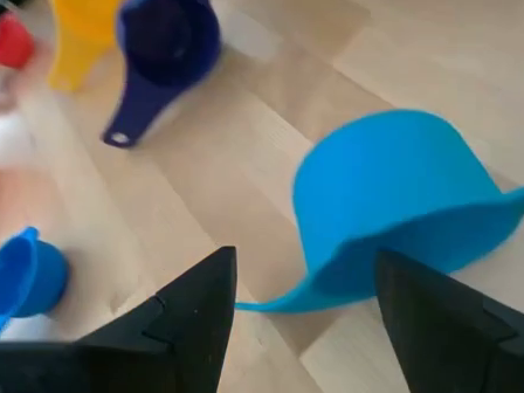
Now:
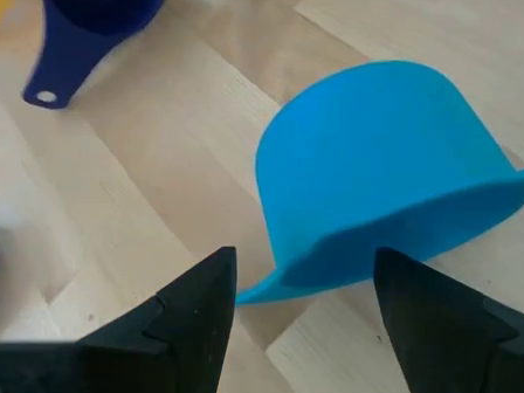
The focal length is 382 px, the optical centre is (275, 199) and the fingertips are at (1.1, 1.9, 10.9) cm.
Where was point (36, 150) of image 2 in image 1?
[109, 183]
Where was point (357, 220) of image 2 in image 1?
[369, 231]
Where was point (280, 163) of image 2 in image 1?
[311, 188]
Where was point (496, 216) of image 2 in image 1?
[494, 236]
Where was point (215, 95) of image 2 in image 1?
[260, 136]
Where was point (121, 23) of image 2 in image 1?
[183, 77]
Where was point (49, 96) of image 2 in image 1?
[121, 137]
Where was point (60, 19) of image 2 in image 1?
[136, 74]
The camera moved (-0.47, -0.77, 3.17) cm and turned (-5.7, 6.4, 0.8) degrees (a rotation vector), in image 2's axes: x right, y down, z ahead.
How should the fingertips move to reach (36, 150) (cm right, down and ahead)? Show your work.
Same point in image 1: (109, 183)
Lens distortion: small, but the point shifts too little to triangulate reliably
Depth by eye ≈ 27.8 cm
Right of the camera = (x − centre x) × depth / focal length = (36 − 275) × 27.8 / 382 = -17.4 cm
Down from the camera = (y − centre y) × depth / focal length = (150 − 199) × 27.8 / 382 = -3.6 cm
From the fingertips = (right, down, depth) − fingertips = (-17.4, -3.6, 27.8) − (1.1, 1.9, 10.9) = (-18.5, -5.5, 16.9) cm
Is that point where the fingertips would close? no
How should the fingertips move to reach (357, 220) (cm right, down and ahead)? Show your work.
Same point in image 1: (369, 231)
Lens distortion: small
Corrected for the turn = (369, 231) rotated by (5.7, -6.4, -0.8) degrees = (325, 192)
Shift in x = 325 − 357 = -32 px
Pixels from centre = 325 − 275 = 50 px
Depth = (focal length × move right − pixels from centre × move ahead) / shift = (382 × (-0.47) − 50 × 3.17) / (-32) = (-179.54 − 158.5) / (-32) = -338.04 / (-32) = 10.6 cm
Right of the camera = (x − centre x) × depth / focal length = (357 − 275) × 10.6 / 382 = 2.3 cm
Down from the camera = (y − centre y) × depth / focal length = (220 − 199) × 10.6 / 382 = 0.6 cm
From the fingertips = (right, down, depth) − fingertips = (2.3, 0.6, 10.6) − (1.1, 1.9, 10.9) = (1.2, -1.3, -0.3) cm
Is that point where the fingertips would close? maybe
